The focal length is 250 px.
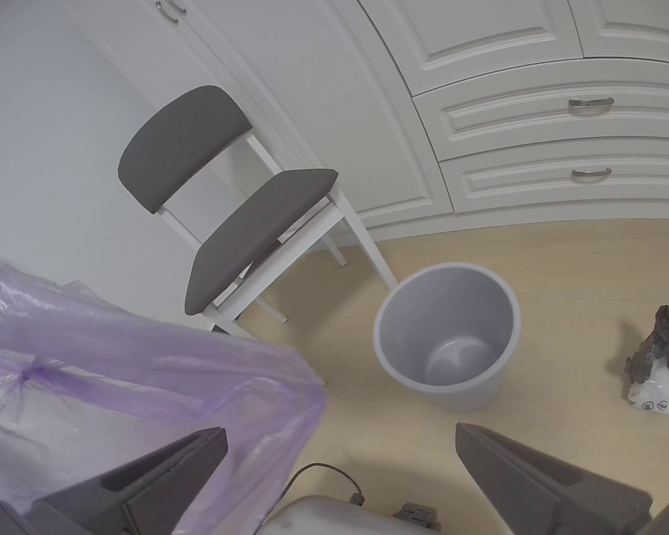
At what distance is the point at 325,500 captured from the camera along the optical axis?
258 millimetres

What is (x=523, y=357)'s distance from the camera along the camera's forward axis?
42.8 cm

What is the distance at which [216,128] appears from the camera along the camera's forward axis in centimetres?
62.4

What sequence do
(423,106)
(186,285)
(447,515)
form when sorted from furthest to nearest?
(186,285)
(423,106)
(447,515)

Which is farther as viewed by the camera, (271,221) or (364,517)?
(271,221)

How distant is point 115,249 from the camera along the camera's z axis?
31.72 inches

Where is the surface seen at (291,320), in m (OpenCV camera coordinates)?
(-0.170, 0.204, 0.949)

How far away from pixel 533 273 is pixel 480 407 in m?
0.37

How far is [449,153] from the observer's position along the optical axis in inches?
23.64

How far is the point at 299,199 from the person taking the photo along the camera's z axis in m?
0.44

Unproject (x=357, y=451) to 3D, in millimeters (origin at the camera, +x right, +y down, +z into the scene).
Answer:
(55, 422, 479)

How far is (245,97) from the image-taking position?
26.07 inches

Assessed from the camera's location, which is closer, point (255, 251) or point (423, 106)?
point (255, 251)

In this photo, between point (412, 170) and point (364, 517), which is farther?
point (412, 170)

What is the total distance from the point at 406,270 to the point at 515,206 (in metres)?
0.39

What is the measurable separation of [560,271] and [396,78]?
609 mm

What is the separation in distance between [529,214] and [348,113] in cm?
58.2

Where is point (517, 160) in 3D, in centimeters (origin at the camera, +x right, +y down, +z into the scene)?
(45.3, -28.5, 52.7)

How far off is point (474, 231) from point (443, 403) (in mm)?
579

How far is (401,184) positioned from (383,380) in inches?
22.20

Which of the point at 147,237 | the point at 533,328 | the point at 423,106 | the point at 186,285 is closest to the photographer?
the point at 533,328

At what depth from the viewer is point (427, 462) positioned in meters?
0.39

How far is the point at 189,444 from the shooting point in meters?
0.06
